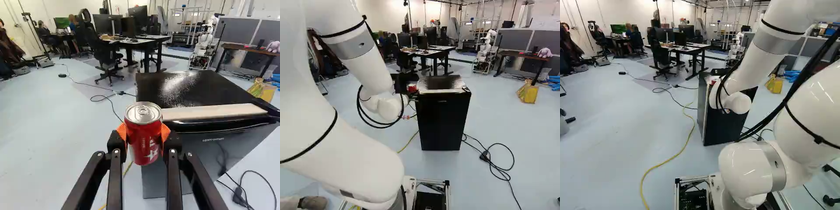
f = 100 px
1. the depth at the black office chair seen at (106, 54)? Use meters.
It's about 1.83 m away.
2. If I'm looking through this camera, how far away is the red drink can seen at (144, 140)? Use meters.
0.16 m, roughly.
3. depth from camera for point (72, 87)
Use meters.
About 2.15 m from the camera.
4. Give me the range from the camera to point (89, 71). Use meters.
It's about 2.84 m away.
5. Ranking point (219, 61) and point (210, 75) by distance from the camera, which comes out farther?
Farther: point (219, 61)
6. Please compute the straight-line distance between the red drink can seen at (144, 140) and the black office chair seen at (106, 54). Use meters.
2.07 m
